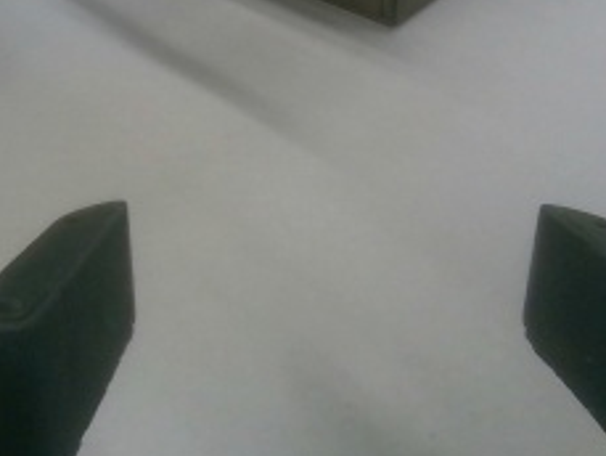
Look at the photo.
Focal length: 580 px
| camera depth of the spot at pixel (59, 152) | 24.0 centimeters |
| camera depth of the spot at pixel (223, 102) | 25.4 centimeters |
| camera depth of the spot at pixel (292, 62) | 26.9 centimeters |
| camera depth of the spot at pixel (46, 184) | 22.8 centimeters |
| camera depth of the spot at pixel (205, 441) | 16.2 centimeters |
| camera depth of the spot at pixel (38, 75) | 27.6 centimeters |
